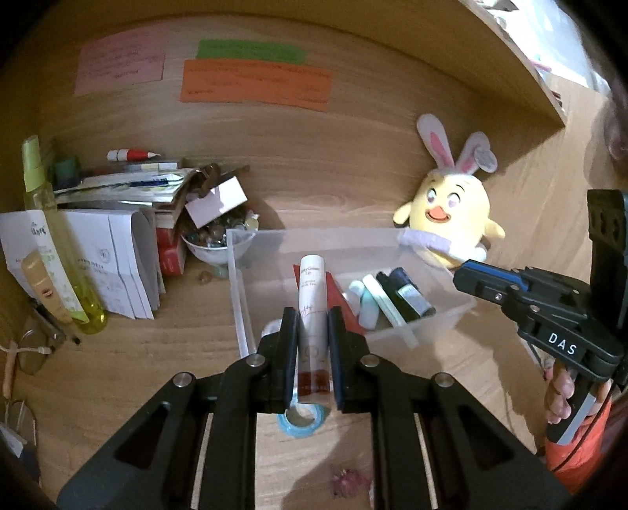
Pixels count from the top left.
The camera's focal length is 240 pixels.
Between pixel (128,392) and pixel (190,383), the object deeper in the scene is pixel (128,392).
The estimated distance from pixel (370,373) to pixel (380,314) is 0.226 m.
In camera coordinates, pixel (380,314) has a depth of 0.286 m.
